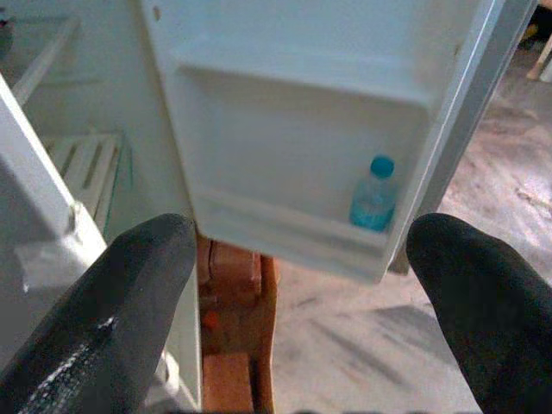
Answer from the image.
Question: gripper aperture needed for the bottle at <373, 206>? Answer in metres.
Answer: 0.05 m

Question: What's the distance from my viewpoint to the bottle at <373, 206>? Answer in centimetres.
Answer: 47 cm

